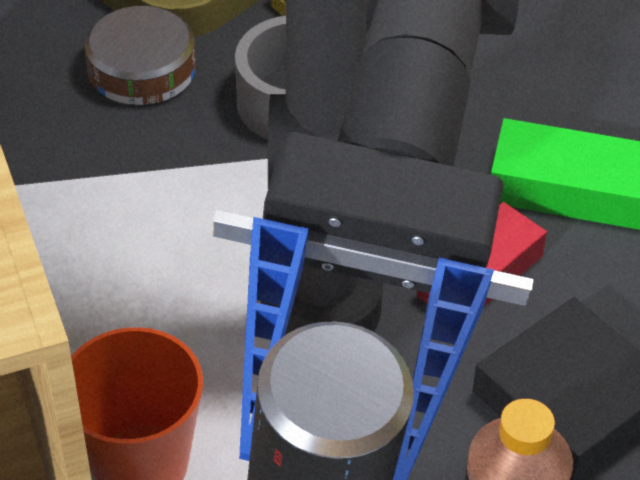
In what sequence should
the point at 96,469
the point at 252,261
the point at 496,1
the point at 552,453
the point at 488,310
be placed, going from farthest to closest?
the point at 488,310
the point at 96,469
the point at 552,453
the point at 496,1
the point at 252,261

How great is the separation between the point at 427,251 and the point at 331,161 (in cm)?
5.4

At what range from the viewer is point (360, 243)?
0.663m

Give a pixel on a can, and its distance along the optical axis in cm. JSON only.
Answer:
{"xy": [140, 55], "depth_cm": 126.1}

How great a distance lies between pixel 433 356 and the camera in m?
0.636

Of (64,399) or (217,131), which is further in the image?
(217,131)

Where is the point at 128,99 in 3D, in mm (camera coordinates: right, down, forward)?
(-147, -108, 1265)

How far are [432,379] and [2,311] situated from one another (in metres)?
0.407

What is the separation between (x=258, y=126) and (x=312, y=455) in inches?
28.51

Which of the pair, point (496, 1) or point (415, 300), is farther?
point (415, 300)

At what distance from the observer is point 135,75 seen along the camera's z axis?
1.248 metres

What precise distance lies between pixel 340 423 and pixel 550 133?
0.704 meters

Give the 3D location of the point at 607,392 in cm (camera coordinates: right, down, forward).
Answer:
(18.5, 9.8, 106.0)

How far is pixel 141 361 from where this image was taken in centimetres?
103.4

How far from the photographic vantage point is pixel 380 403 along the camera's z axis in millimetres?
550

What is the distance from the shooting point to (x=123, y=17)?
4.231 feet

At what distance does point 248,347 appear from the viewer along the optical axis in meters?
0.628

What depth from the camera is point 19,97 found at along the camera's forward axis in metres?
1.279
